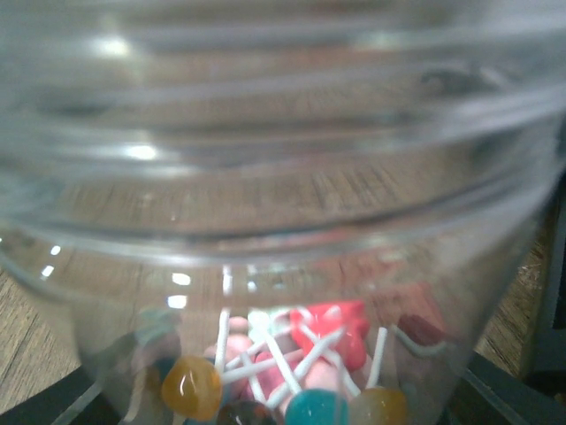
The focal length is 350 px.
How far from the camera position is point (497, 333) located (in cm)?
12.9

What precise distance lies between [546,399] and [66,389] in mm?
77

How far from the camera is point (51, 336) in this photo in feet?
0.46

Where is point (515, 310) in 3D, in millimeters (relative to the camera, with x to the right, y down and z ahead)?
(93, 39, 136)

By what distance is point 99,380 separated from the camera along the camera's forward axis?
0.06 meters

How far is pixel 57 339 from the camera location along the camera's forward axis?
0.457 feet

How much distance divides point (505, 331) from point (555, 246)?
0.04 m

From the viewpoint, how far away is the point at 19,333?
14.3 centimetres

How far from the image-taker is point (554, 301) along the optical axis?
10.0 cm

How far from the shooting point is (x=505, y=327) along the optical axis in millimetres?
130

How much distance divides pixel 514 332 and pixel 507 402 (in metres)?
0.09

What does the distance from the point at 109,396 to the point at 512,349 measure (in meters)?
0.13

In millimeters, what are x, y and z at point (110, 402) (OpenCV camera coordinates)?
(-31, 34, 62)

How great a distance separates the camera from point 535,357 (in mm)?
88

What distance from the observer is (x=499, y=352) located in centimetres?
12.2

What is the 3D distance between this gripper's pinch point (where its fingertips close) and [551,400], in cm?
5.8

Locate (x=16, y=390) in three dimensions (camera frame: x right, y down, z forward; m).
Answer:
(-0.096, 0.064, 0.124)
